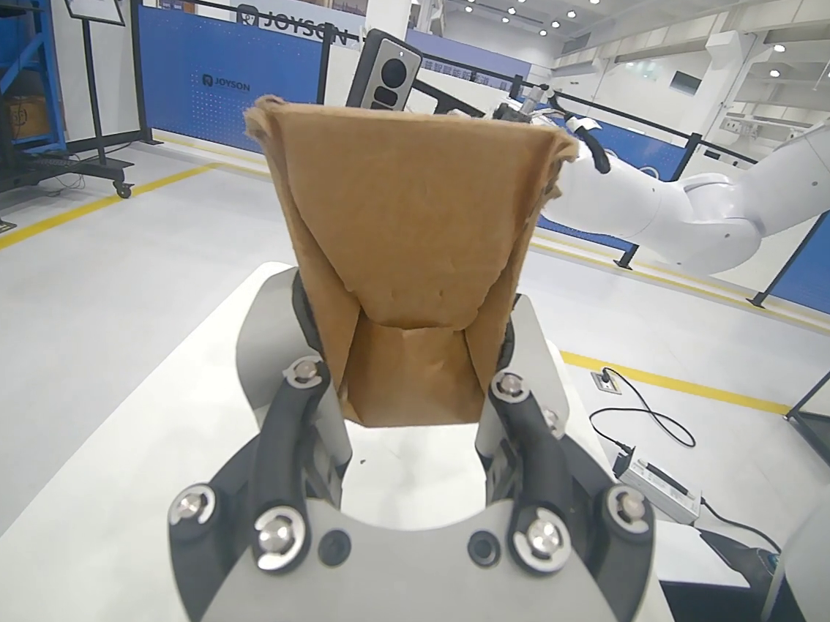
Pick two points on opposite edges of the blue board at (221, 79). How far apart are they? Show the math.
Real size ≈ 91.8 cm
Endpoints: (209, 140), (234, 22)
Size in the image = sqrt((234 - 209)^2 + (140 - 22)^2) = 121 px
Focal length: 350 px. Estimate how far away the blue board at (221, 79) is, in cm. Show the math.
Distance = focal length * real size / size in the image = 350 * 91.8 / 121 = 265.5 cm
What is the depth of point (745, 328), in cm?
256.2
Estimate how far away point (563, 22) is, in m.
5.558
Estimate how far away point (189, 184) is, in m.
2.389
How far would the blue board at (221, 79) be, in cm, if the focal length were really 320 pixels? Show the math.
Distance = focal length * real size / size in the image = 320 * 91.8 / 121 = 242.8 cm
